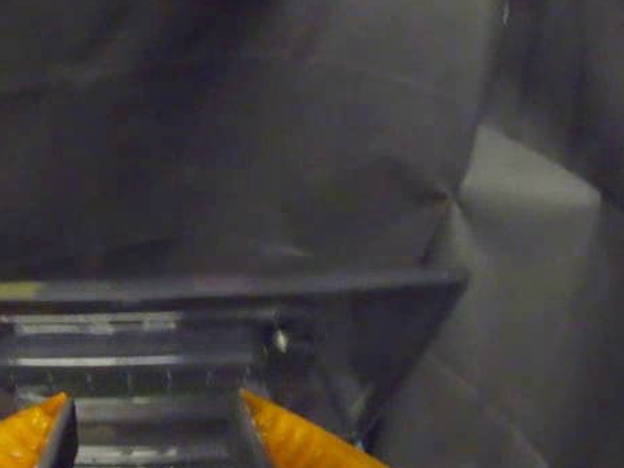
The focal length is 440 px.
dist the point at (501, 281) to the point at (436, 415)? Use inches. Just the number. 10.4
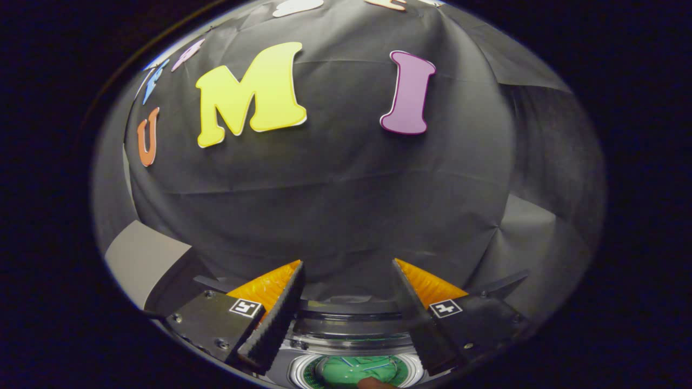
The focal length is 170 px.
dist the point at (391, 126) to the booth wall @ (335, 205)? Use inches. Just the number. 12.0
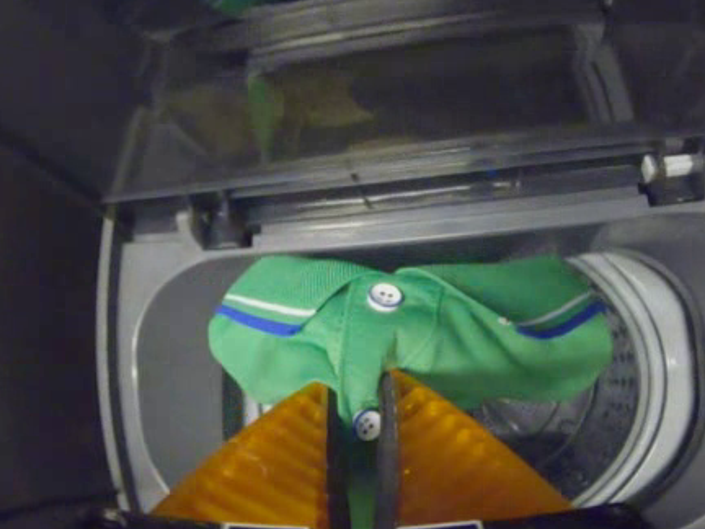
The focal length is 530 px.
dist the point at (443, 435) to the point at (588, 217)? Use inches. Just the number. 5.7
